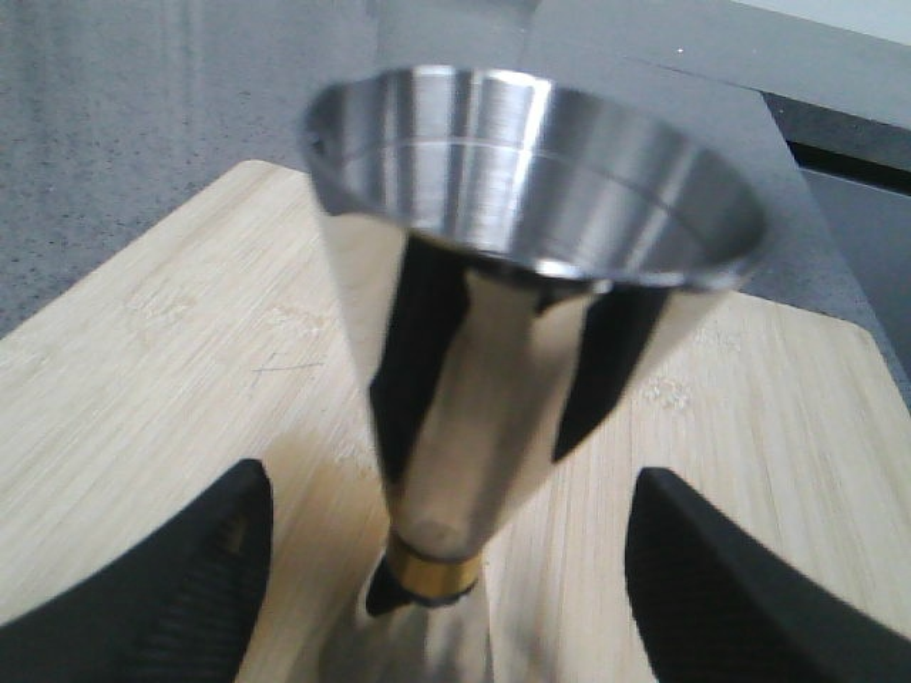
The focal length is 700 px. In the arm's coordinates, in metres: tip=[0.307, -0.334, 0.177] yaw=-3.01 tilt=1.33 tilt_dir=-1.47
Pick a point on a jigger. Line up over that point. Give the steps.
Jigger: at (530, 235)
Going straight down, the gripper lands at: (454, 512)
Error right in the picture ≈ 0.002 m
Error up in the picture ≈ 0.002 m
Picture right, in the arm's axes = (cos(yaw), sin(yaw)) = (cos(-3.01), sin(-3.01)) = (-0.991, -0.131)
Picture up, in the arm's axes = (-sin(yaw), cos(yaw)) = (0.131, -0.991)
Move = error right × picture right + error up × picture up = 0.002 × (-0.991, -0.131) + 0.002 × (0.131, -0.991) = (-0.002, -0.002) m
New position = tip + move = (0.307, -0.334) + (-0.002, -0.002) = (0.305, -0.336) m
Length of the move = √((-0.002)² + (-0.002)²) = 0.003 m
Already lined up (within 0.02 m)? 0.003 < 0.02, so yes
